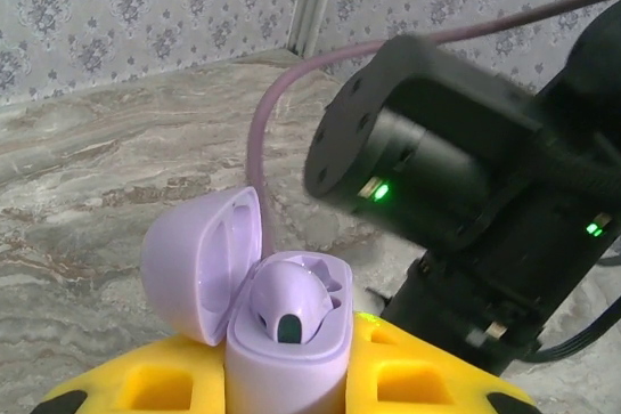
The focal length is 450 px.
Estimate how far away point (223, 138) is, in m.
0.59
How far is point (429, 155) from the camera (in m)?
0.15
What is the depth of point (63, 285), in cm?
37.4
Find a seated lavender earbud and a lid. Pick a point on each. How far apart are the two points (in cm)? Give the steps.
Seated lavender earbud: pixel (291, 302), depth ~ 6.8 cm
Lid: pixel (202, 245), depth ~ 6.8 cm
Difference across the image ~ 1.6 cm
Depth difference = 6.8 - 6.8 = 0.0 cm
Distance = sqrt(difference across the image**2 + depth difference**2) = sqrt(1.6**2 + 0.0**2) = 1.6 cm
